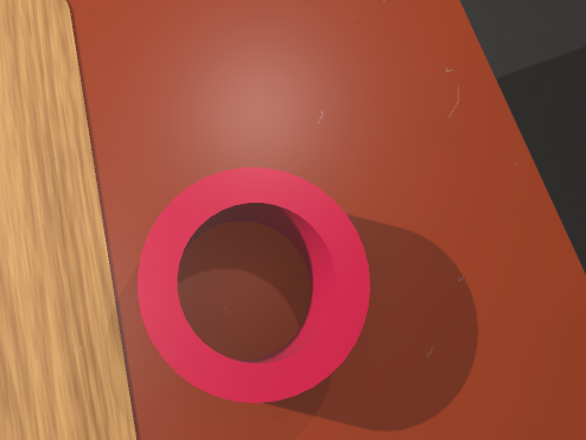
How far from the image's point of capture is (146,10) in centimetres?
35.5

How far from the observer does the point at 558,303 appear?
1.250 feet

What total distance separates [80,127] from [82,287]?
3.38 inches

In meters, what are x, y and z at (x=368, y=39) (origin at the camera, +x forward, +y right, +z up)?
(0.384, 0.047, 0.112)

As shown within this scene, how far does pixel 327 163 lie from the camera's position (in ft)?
1.191

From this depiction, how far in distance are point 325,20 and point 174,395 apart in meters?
0.236

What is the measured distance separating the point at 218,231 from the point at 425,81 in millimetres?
162

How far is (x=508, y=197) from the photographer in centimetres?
38.7

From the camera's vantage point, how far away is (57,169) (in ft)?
1.070

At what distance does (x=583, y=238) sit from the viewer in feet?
3.722

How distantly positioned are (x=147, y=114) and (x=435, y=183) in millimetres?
175

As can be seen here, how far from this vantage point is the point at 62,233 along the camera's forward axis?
0.321 m

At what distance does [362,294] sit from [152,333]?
0.101 m

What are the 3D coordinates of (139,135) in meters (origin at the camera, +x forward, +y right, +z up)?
(0.341, -0.084, 0.046)

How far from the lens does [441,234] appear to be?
1.218 feet

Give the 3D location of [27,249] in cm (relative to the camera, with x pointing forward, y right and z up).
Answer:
(31.5, -13.5, -1.5)

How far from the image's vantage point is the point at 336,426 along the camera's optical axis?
336 mm
